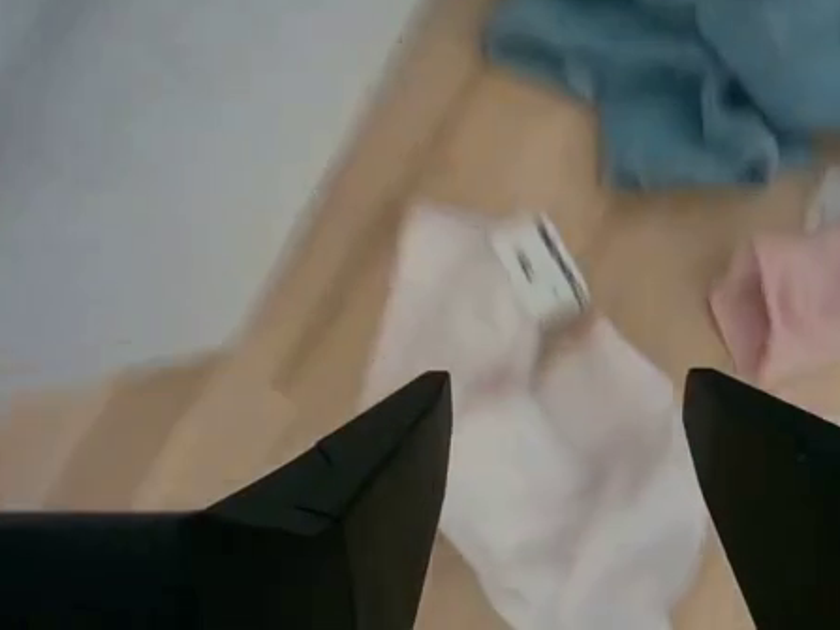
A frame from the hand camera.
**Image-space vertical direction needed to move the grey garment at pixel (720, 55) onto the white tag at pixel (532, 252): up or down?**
down

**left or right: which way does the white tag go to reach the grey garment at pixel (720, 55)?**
right

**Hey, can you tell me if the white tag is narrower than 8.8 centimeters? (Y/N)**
Y

